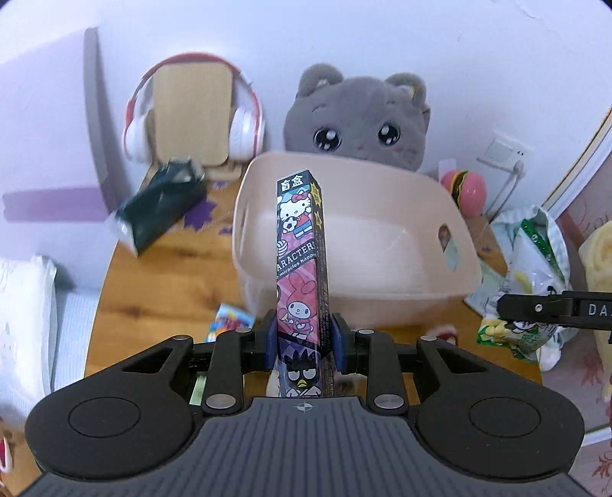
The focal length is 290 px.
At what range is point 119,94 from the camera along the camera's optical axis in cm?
38.8

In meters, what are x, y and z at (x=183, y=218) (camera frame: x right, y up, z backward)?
(-0.200, 0.053, -0.441)

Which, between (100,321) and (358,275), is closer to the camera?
(100,321)

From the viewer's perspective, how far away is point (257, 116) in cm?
43.1

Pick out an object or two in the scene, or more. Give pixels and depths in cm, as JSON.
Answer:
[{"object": "tall cartoon-printed box", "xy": [301, 267], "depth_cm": 13.2}, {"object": "beige bin", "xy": [382, 267], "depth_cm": 44.4}, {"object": "grey plush cat", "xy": [359, 115], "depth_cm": 42.6}, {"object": "dark pouch", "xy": [160, 206], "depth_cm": 39.2}, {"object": "burger toy", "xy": [464, 187], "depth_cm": 46.9}, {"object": "tabletop", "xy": [126, 290], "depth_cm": 35.2}]

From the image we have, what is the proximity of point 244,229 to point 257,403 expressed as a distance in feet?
1.09

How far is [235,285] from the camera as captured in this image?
1.282 feet

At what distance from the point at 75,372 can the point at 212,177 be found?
66.1 cm

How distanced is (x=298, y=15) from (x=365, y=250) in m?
0.40

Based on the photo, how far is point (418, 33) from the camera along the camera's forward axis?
0.35 meters

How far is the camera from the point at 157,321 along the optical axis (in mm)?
337

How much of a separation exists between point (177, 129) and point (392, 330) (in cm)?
47.8

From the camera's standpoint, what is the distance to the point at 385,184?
423 mm

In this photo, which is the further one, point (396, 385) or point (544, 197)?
point (544, 197)

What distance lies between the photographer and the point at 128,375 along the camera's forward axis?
62mm

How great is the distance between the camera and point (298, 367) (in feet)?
0.38

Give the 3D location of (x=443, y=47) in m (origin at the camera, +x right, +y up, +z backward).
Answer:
(0.246, 0.360, -0.366)

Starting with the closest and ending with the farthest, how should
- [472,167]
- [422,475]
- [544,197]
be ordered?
[422,475]
[472,167]
[544,197]
